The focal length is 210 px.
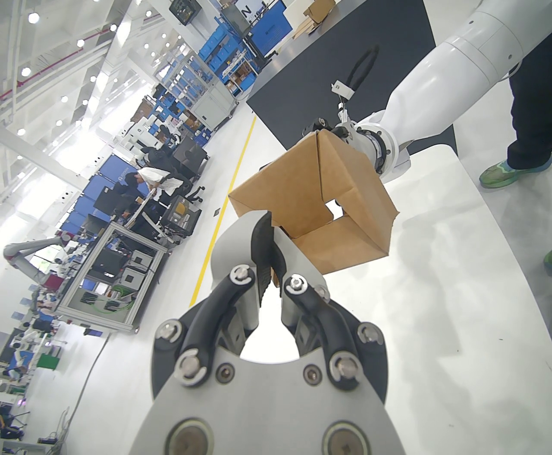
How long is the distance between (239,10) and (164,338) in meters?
6.984

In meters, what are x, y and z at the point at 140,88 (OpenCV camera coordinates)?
(-3.762, -4.142, 5.751)

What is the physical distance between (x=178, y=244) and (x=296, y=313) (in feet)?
10.930

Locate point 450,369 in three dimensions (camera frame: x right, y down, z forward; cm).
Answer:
(25.2, 19.4, 26.3)

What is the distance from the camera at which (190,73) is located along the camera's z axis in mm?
4828

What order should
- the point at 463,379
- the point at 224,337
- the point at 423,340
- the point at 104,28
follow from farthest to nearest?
the point at 104,28 > the point at 423,340 > the point at 463,379 > the point at 224,337

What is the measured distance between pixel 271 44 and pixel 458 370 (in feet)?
22.120

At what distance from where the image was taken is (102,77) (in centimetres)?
517.4

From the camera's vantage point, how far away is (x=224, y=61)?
5123 millimetres

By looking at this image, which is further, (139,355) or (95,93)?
(95,93)

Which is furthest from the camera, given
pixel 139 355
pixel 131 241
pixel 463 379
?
pixel 131 241

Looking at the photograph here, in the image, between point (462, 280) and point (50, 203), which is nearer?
point (462, 280)

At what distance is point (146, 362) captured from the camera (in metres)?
2.017

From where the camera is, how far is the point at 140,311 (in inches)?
109.01

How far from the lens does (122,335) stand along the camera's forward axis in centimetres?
279.7

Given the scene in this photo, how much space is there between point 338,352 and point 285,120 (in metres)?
1.098

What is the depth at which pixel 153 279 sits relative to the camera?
3.035 metres

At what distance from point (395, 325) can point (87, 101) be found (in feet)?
27.016

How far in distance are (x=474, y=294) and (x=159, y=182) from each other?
3.457 meters

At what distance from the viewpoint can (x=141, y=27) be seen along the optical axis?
4.845 meters

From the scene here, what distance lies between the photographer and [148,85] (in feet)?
18.965

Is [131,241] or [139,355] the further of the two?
[131,241]

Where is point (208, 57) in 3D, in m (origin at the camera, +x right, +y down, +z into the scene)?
(-1.536, -4.384, 5.020)
